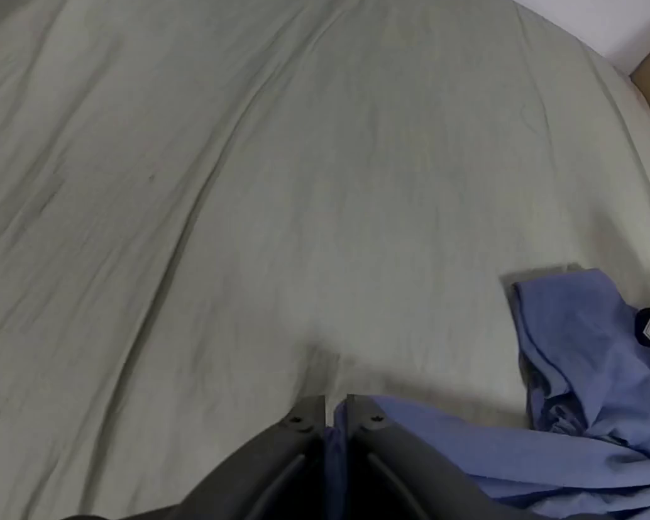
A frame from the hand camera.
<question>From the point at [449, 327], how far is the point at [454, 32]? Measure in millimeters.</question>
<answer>Roughly 410 mm.</answer>
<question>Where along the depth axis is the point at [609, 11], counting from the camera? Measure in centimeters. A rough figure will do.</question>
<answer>I'd estimate 58 cm.</answer>
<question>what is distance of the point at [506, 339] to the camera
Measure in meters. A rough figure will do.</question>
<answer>It's 0.20 m away.</answer>
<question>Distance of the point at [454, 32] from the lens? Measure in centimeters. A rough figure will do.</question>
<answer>The depth is 40 cm.</answer>
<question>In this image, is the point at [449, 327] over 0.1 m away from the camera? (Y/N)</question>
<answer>Y</answer>
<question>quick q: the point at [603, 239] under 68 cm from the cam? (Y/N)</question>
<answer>Y</answer>
